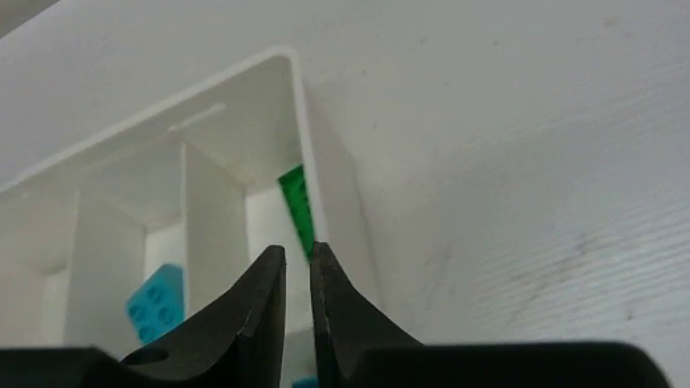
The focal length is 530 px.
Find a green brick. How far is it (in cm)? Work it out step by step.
Location: (292, 183)
Edge pixels: (290, 171), (304, 253)
Apparent size = sqrt((304 - 290)^2 + (253 - 171)^2) = 83 px
Physical size ≈ 5.1 cm
Distance from the camera = focal length * physical size / apparent size = 530 * 5.1 / 83 = 32.6 cm
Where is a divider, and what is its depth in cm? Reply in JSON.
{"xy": [215, 209], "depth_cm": 30.5}
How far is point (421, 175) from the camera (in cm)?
30.0
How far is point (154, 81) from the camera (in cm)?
45.8
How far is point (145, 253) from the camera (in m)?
0.37
